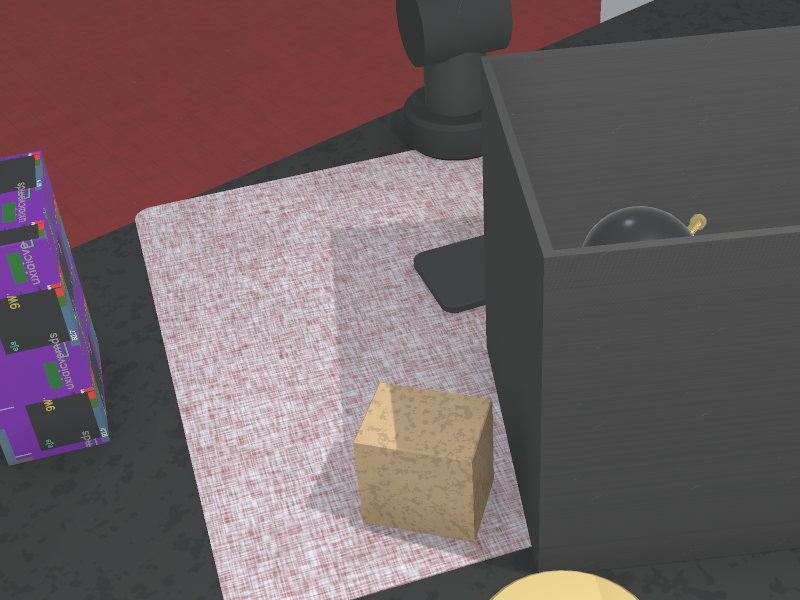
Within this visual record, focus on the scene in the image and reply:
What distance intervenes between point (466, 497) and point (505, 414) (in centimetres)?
9.6

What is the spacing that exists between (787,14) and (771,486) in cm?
72.3

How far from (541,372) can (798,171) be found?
11.02 inches

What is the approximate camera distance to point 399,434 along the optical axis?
633 mm

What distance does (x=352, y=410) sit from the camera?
75.0 centimetres

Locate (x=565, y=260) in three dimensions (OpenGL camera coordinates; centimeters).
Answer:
(7.3, 1.7, -50.1)

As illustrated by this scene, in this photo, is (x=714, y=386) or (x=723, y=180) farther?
(x=723, y=180)

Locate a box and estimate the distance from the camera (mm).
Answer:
[425, 461], 624 mm

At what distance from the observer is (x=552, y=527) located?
2.001ft

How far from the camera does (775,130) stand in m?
0.698

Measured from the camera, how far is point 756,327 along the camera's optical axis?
535 millimetres

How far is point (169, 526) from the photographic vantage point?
2.237 ft

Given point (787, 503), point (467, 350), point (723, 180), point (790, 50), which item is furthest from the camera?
point (467, 350)

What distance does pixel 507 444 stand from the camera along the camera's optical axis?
0.716m

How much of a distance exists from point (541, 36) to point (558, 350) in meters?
2.140

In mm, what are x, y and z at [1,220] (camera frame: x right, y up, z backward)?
(-231, 46, -658)

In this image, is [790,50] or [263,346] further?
[263,346]

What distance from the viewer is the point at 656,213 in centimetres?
61.3
